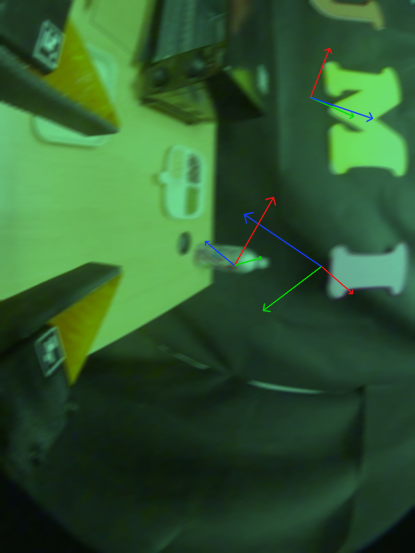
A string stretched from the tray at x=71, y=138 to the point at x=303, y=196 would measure 65 centimetres.
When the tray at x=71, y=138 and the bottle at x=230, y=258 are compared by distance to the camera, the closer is the tray.
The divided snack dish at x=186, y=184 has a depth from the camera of 56 centimetres.
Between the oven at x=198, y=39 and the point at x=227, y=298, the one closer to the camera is the oven at x=198, y=39.
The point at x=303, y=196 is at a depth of 67 centimetres.
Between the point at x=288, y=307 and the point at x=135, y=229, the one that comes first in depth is the point at x=135, y=229.
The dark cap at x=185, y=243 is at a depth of 62 centimetres.
